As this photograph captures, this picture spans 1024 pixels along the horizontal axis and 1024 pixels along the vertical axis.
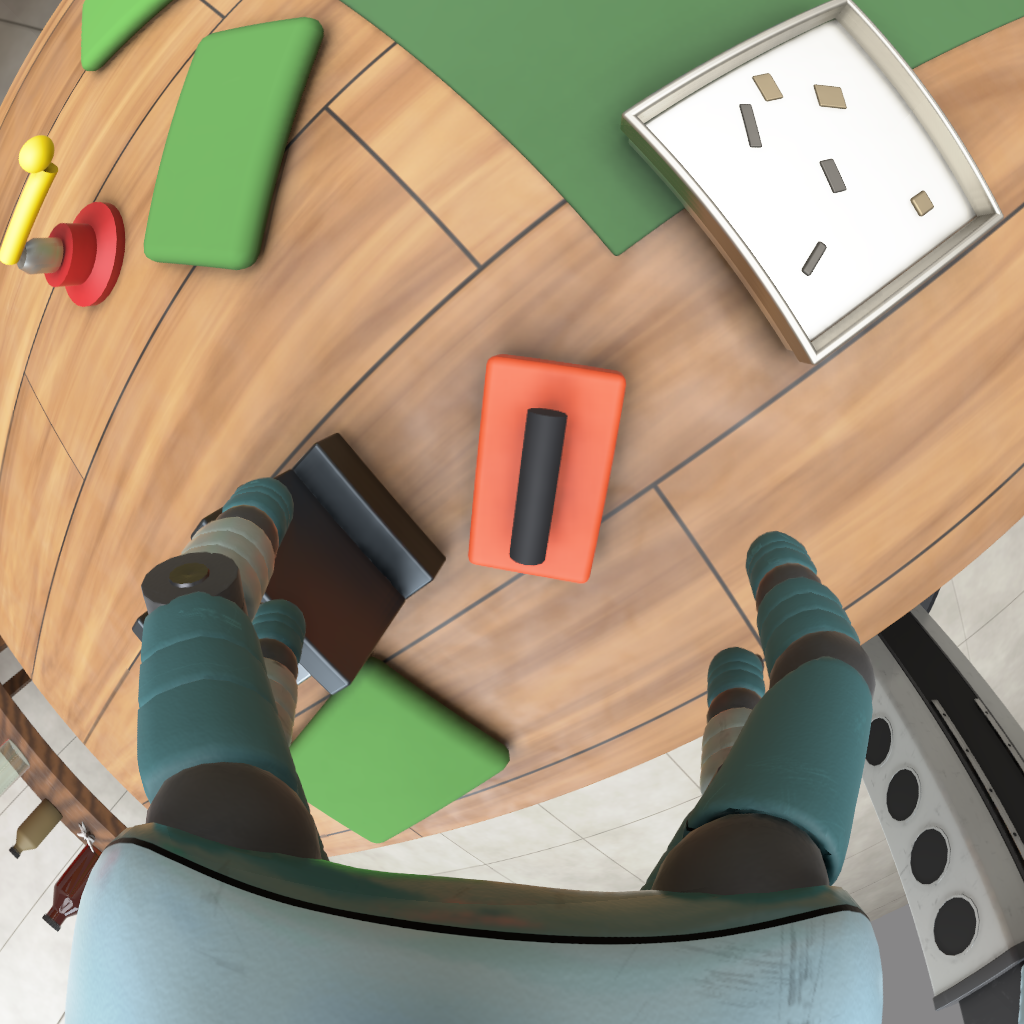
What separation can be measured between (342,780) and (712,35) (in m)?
0.52

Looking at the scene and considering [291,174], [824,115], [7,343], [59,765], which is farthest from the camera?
[59,765]

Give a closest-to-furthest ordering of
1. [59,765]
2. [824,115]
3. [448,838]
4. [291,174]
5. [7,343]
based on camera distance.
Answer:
[824,115]
[291,174]
[7,343]
[59,765]
[448,838]

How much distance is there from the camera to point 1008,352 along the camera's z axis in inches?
6.60

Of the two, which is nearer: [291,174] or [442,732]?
[291,174]

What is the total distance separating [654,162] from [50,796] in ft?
5.11

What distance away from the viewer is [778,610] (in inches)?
3.34

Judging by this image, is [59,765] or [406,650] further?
[59,765]

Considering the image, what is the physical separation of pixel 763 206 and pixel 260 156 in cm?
23.6

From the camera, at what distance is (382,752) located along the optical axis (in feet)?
1.01

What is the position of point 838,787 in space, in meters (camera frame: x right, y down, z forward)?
(0.036, 0.031, 0.041)

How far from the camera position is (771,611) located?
0.285 ft

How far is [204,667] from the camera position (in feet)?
0.17

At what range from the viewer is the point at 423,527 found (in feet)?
0.86

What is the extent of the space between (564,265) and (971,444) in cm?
24.1

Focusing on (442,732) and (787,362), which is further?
(442,732)

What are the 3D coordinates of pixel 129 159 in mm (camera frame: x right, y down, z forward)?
(-255, -235, 204)

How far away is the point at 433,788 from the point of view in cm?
31.3

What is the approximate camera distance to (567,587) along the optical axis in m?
0.26

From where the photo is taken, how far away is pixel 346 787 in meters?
0.33

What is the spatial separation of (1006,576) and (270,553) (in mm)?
1590

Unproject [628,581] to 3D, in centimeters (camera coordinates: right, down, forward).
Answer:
(6.1, 3.6, 25.4)

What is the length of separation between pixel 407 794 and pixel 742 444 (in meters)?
0.32
